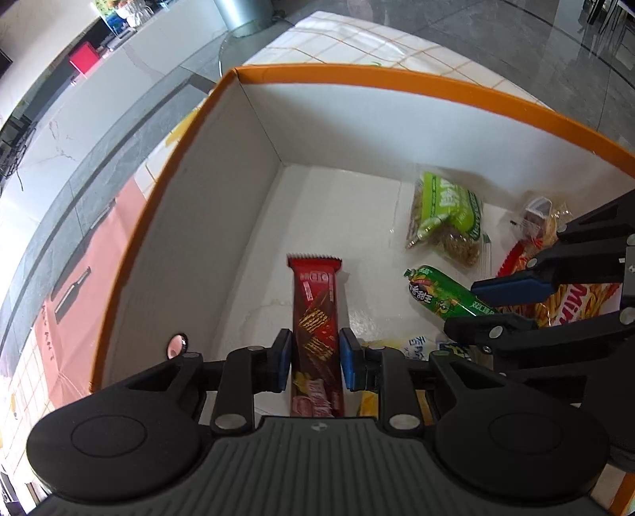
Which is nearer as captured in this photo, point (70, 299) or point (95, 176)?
point (70, 299)

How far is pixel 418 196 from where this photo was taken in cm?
17.6

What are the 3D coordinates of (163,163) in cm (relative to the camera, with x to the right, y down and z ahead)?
(-17.6, -11.5, 28.5)

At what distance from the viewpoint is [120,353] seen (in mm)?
126

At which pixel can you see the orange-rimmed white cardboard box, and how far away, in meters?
(191, 222), 0.168 meters

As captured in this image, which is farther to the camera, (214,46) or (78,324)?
(214,46)

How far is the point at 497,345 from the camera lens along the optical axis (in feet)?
0.310

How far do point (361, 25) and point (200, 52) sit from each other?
1241 millimetres

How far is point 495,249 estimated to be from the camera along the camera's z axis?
7.40 inches

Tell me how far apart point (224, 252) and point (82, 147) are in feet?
4.744

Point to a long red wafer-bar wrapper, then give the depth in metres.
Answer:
(316, 314), 0.151 metres

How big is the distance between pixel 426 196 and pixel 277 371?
0.134 metres

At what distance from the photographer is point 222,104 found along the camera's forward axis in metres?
0.163

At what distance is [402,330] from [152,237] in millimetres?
163

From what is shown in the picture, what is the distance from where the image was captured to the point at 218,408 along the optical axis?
6.4cm

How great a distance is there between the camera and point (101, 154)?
100.9 centimetres

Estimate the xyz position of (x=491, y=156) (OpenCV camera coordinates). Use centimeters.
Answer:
(11.6, -7.3, 16.5)

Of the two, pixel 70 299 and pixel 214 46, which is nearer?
pixel 70 299

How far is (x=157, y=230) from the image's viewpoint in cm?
14.3
